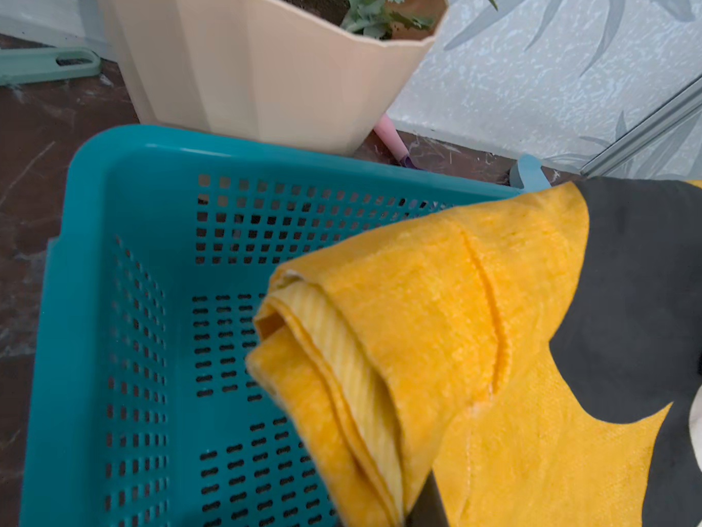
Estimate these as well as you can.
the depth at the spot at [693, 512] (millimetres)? 166 mm.
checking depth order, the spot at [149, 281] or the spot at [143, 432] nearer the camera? The spot at [143, 432].
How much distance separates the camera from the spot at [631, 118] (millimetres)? 584 mm.
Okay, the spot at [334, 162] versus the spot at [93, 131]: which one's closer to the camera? The spot at [334, 162].
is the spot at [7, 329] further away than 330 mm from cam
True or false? False.
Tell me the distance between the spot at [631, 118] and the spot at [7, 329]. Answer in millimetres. 851 mm.
